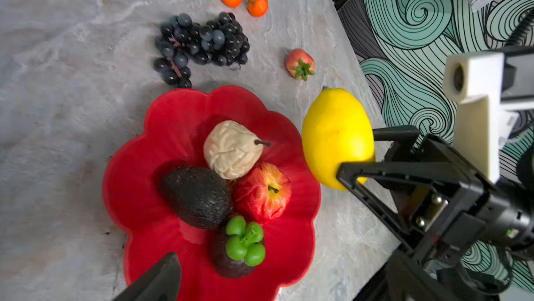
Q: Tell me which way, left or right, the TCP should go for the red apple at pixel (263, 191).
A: Looks like left.
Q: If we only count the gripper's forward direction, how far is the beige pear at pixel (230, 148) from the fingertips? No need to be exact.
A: Something like 15 cm.
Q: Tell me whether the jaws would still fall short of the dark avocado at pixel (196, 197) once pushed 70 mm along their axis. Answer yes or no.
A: yes
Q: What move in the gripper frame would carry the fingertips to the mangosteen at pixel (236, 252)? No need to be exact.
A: Measured from the fingertips in gripper coordinates, the mangosteen at pixel (236, 252) lies 5 cm to the left, 11 cm down and 8 cm forward.
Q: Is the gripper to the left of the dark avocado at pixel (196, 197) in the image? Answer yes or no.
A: no
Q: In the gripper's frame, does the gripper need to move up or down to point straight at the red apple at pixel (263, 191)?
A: To aim directly at the red apple at pixel (263, 191), the end effector must shift, in its own frame, down.
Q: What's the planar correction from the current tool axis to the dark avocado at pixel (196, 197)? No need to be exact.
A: It's 9 cm to the left and 7 cm down in the gripper's frame.
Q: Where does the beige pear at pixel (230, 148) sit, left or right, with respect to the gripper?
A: Left.
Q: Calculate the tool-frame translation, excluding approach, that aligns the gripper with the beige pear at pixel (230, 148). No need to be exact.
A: The sideways and vertical offset from the gripper's axis to the beige pear at pixel (230, 148) is 6 cm to the left and 4 cm down.
